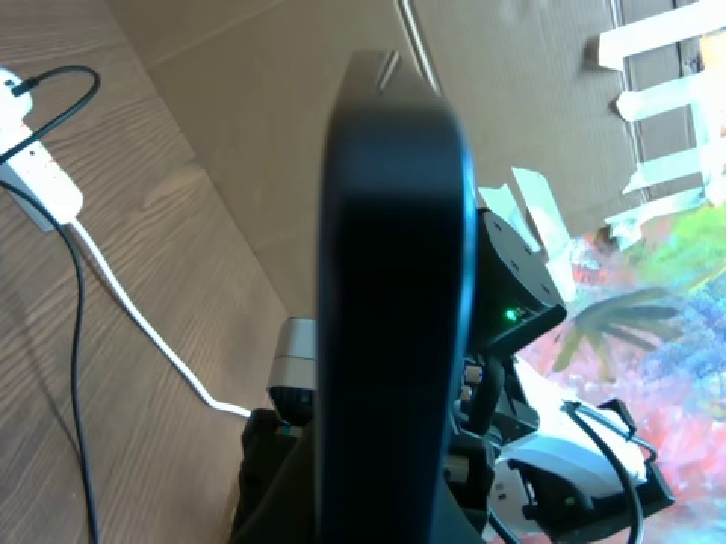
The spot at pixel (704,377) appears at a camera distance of 117.0 centimeters.
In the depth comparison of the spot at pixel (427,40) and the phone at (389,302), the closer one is the phone at (389,302).
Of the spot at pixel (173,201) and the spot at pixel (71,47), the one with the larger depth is the spot at pixel (173,201).
